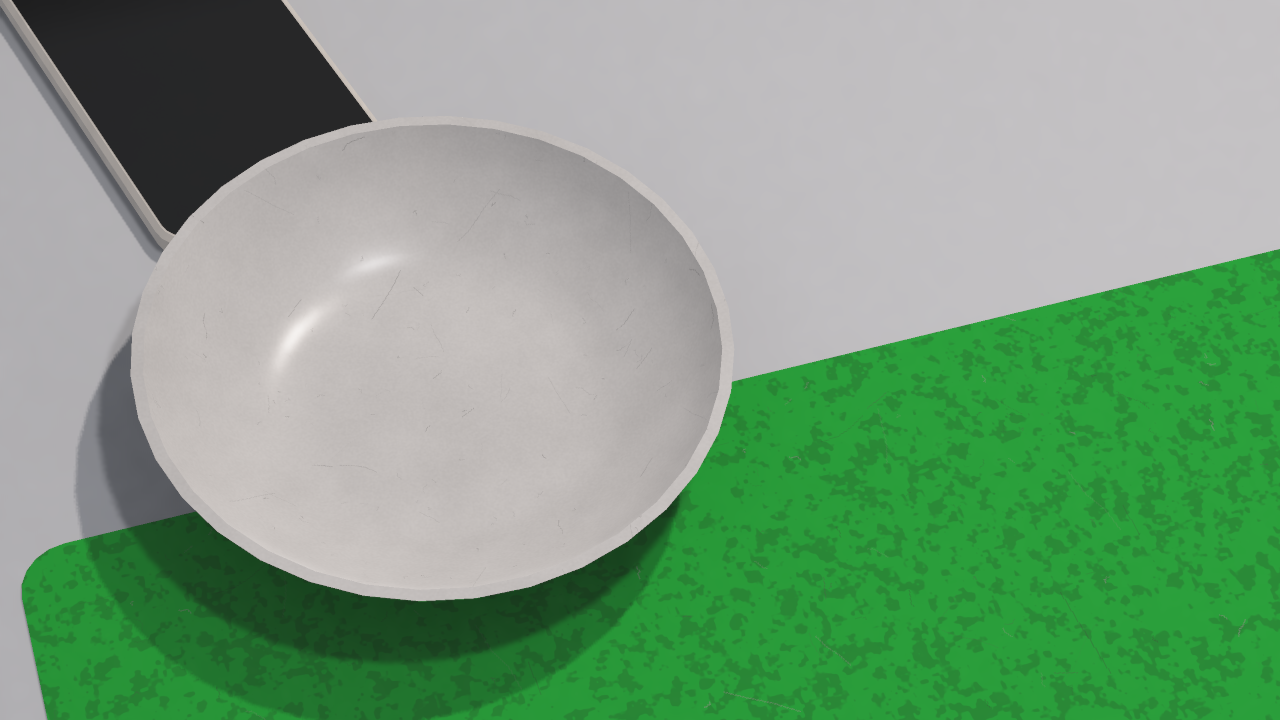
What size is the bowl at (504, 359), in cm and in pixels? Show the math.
True size ~ 14.7 cm
Edges: (131, 359), (733, 359)
Apparent size = 733 - 131 = 602 px
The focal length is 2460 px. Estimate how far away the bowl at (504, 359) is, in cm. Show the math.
Distance = focal length * true size / apparent size = 2460 * 14.7 / 602 = 60.1 cm
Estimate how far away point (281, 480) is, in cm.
61.1
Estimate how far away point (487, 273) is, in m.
0.653
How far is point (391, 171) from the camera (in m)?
0.651
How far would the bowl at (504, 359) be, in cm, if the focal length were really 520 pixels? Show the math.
Distance = focal length * true size / apparent size = 520 * 14.7 / 602 = 12.7 cm
